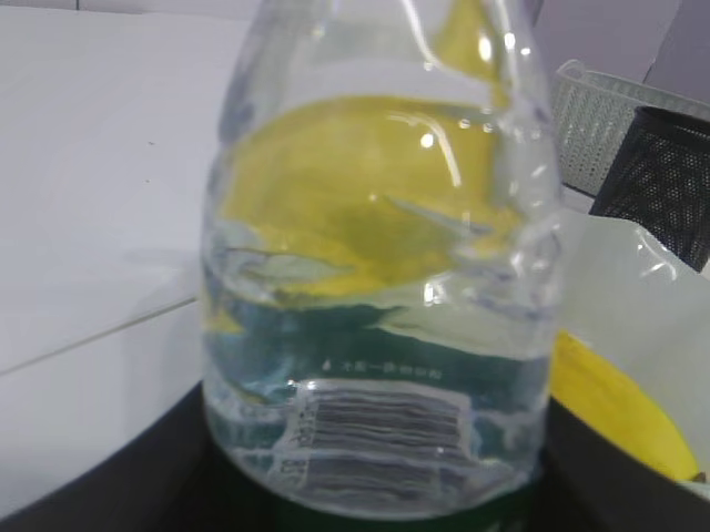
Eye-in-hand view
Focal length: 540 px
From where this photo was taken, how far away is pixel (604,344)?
around 26.2 cm
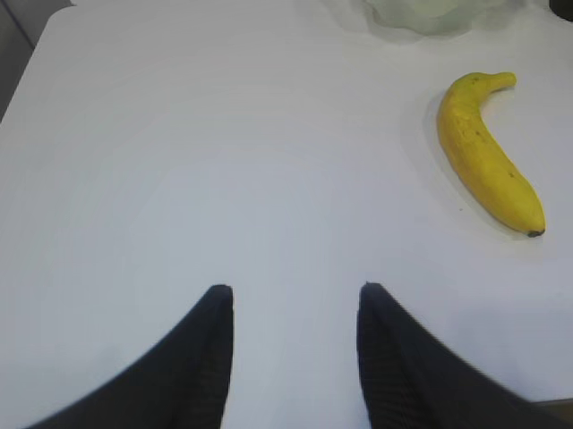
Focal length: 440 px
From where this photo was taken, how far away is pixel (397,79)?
around 49.6 cm
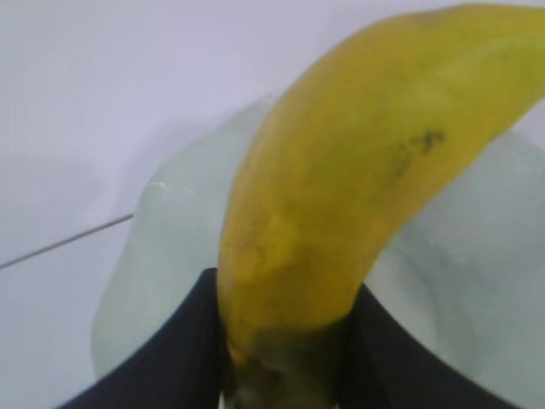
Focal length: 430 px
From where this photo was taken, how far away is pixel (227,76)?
around 28.8 cm
